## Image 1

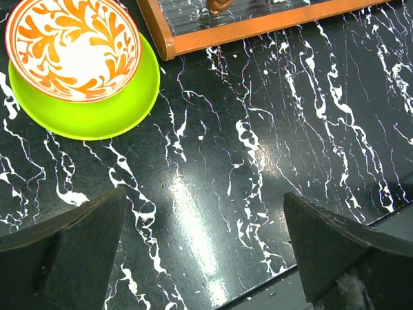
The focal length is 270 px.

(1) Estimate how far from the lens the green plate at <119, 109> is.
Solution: About 30.7 cm
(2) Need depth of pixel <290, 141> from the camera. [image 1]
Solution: About 37.0 cm
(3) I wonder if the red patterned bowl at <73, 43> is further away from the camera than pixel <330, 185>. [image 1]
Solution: No
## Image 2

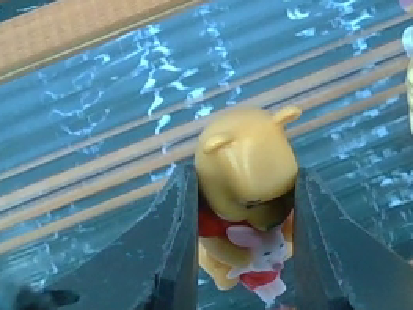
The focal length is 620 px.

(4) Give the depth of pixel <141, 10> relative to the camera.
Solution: About 21.5 cm
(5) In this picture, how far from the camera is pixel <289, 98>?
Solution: About 35.4 cm
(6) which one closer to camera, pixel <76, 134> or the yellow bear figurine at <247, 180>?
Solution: The yellow bear figurine at <247, 180>
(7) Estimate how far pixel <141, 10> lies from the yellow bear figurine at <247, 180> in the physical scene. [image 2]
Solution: About 10.3 cm
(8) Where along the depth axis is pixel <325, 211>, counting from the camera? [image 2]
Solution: About 11.3 cm
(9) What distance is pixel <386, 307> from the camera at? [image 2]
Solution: About 7.2 cm
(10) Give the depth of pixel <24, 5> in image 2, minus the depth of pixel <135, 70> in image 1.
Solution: 15.8 cm
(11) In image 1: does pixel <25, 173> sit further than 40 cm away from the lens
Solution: No
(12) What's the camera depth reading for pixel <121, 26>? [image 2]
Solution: About 21.6 cm
